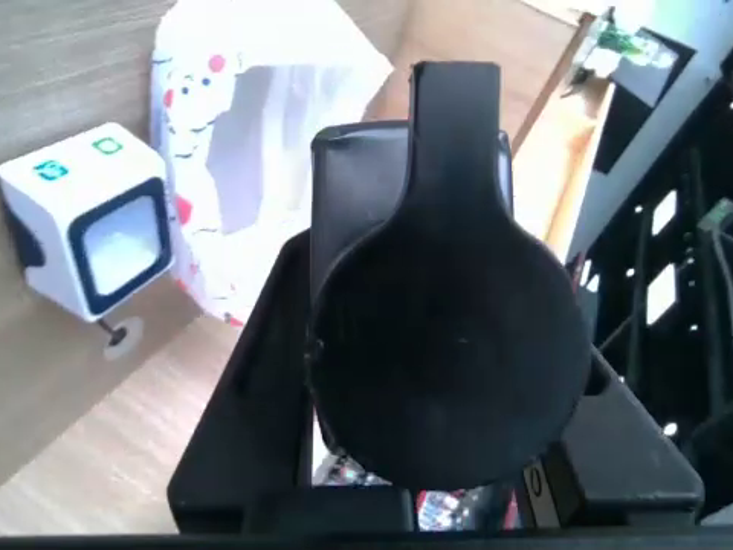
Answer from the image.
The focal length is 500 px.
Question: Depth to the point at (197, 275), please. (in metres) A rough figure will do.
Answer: 0.42

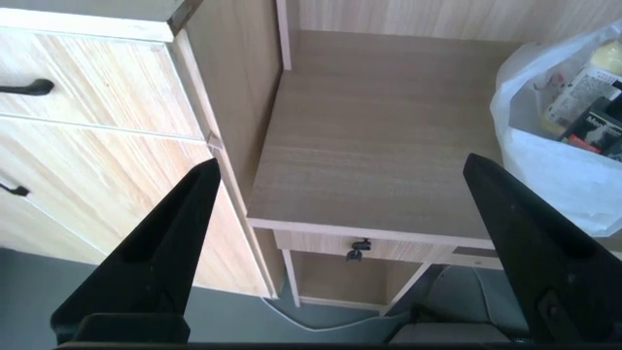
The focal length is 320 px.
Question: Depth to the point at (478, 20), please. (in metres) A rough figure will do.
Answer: 0.66

